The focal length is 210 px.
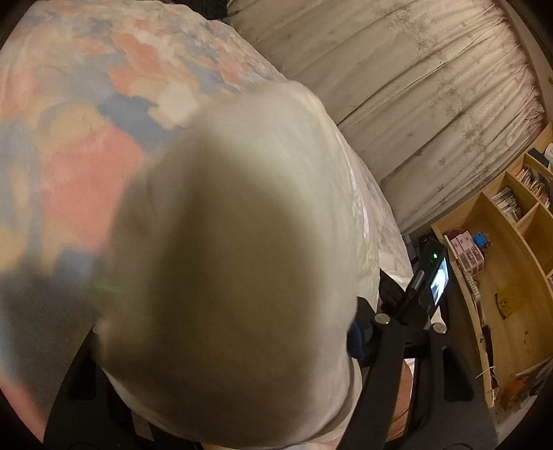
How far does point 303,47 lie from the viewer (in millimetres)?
1015

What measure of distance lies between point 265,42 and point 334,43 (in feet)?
1.459

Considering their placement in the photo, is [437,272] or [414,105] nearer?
[437,272]

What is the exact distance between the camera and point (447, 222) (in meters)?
1.280

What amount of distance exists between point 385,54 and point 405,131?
562 mm

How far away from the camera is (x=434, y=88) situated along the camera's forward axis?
3.079 feet

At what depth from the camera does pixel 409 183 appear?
1311mm

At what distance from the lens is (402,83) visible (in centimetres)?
100.1

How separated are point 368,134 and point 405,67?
0.581 meters

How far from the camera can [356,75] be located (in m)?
1.056

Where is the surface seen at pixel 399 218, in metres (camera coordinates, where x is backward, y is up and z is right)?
(-1.398, 0.010, 0.936)

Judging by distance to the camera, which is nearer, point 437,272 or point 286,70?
point 437,272

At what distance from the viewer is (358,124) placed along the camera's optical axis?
1.235 metres

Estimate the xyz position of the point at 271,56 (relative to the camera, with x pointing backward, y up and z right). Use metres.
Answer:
(-1.072, 1.047, -0.019)

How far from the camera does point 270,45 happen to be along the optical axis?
1.032 m

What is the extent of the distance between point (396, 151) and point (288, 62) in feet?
3.108

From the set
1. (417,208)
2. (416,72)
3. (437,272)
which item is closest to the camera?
(437,272)
